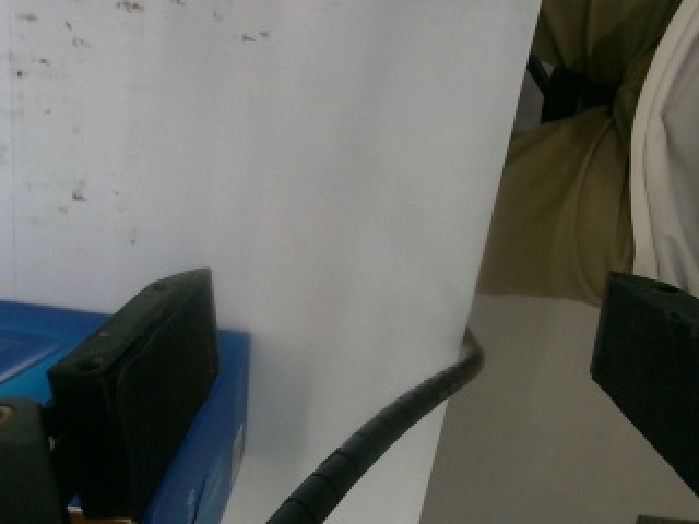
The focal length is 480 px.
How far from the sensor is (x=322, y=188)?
29.6 centimetres

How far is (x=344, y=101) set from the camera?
0.283 m

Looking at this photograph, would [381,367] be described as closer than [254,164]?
No

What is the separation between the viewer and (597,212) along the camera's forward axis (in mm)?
376

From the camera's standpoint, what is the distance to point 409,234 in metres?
0.302

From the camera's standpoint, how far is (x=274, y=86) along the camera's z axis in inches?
11.09

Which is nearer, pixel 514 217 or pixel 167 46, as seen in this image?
pixel 167 46

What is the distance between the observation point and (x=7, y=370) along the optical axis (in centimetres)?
23.3

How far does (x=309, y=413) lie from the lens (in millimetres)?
335

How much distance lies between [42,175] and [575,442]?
107.5 cm

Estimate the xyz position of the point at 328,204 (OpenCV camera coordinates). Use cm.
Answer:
(-1.3, -3.6, 29.8)

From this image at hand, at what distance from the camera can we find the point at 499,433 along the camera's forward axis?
1001 millimetres

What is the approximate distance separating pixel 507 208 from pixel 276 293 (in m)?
0.218

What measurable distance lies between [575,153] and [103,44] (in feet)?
1.177

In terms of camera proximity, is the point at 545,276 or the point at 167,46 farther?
the point at 545,276

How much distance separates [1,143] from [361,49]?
0.746ft

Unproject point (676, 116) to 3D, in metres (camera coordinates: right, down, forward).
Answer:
(0.244, -0.108, 0.346)
